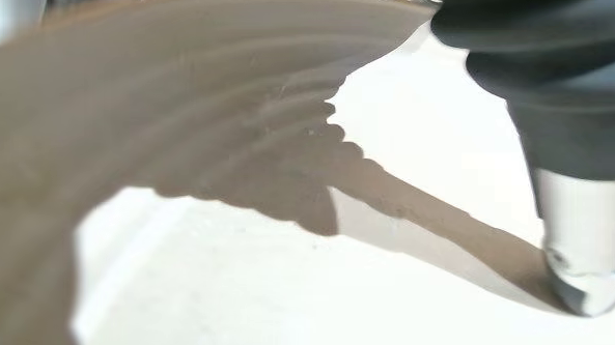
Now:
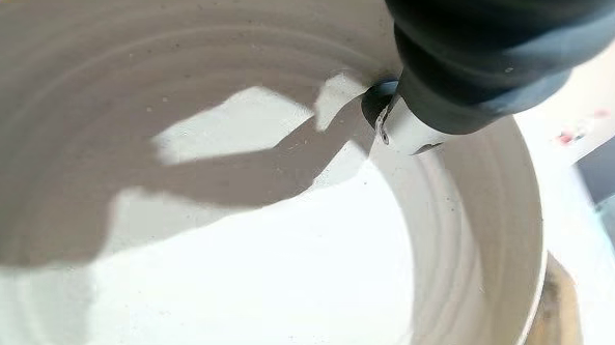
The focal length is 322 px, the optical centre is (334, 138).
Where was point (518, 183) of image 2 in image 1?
out of view
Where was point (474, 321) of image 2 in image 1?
out of view
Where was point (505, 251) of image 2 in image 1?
out of view
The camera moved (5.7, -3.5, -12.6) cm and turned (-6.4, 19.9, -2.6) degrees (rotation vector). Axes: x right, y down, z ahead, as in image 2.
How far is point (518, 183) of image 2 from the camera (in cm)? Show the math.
In image 1: out of view, so can't triangulate
Estimated depth ~ 12.3 cm
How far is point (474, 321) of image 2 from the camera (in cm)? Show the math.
In image 1: out of view, so can't triangulate
Estimated depth ~ 12.7 cm
